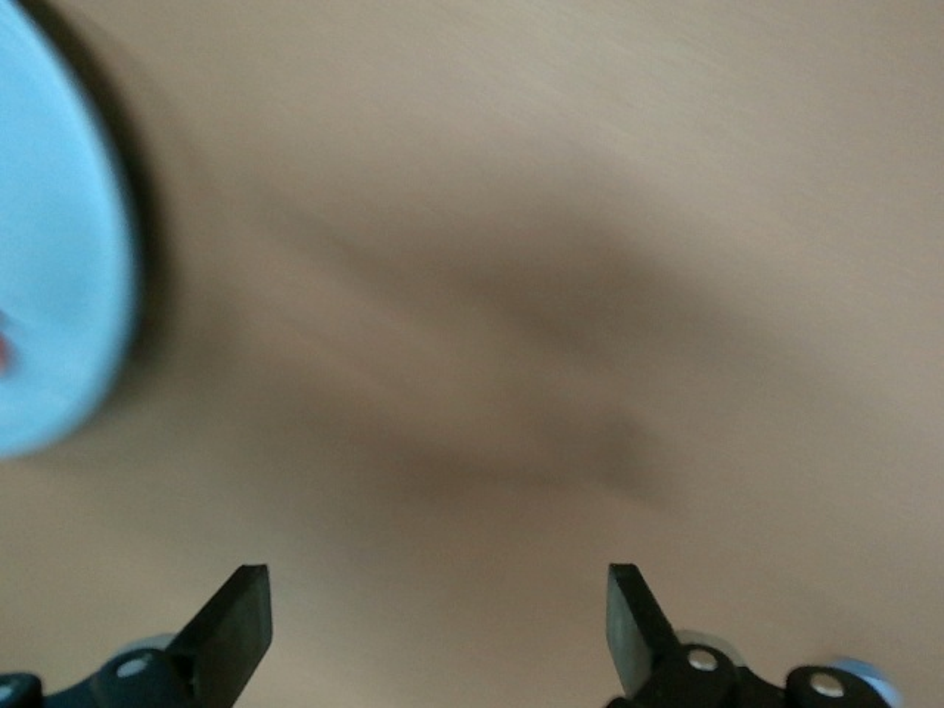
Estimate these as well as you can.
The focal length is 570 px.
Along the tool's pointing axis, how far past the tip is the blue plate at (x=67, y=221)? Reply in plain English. The forward offset of the blue plate at (x=67, y=221) from the gripper's fingertips along the gripper's pointing direction is 5.5 centimeters.
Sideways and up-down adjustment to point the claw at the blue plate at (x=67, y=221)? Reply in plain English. Relative to where the gripper currently aims, the blue plate at (x=67, y=221) lies 14.1 centimeters left and 10.9 centimeters up.
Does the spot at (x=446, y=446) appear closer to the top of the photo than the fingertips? Yes.
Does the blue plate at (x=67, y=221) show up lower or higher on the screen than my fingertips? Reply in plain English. The blue plate at (x=67, y=221) is higher in the frame.
